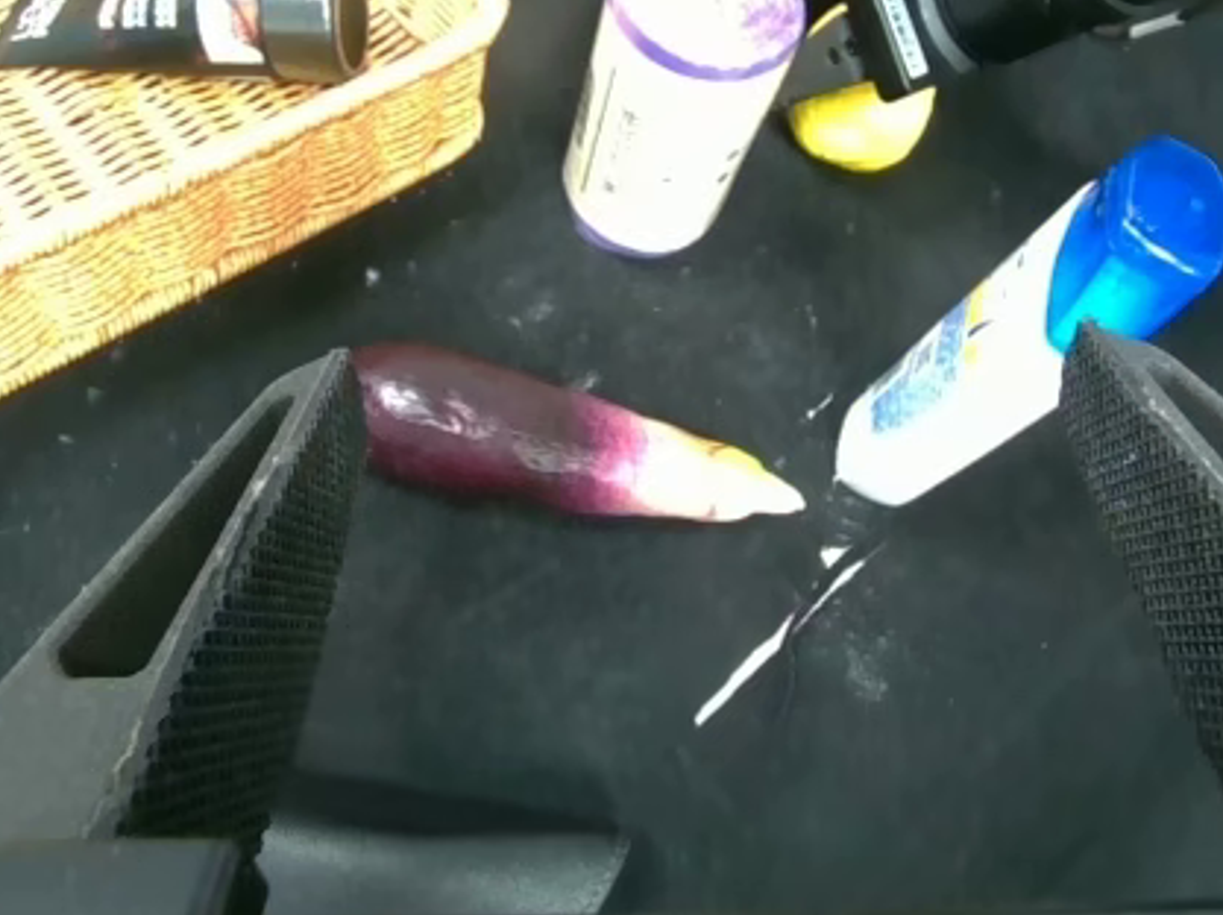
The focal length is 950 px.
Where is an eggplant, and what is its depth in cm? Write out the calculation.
Position in the image: (552, 441)
Edges: (558, 507), (587, 393)
Apparent size = √((587 − 558)² + (507 − 393)²) = 118 px
True size ≈ 3.9 cm
Depth = focal length × true size ÷ apparent size = 950 × 3.9 ÷ 118 = 31.4 cm
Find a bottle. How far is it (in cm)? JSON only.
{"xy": [1004, 332], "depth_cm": 27.2}
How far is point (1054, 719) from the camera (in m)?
0.348
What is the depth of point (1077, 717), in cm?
35.1
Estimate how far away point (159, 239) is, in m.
0.302
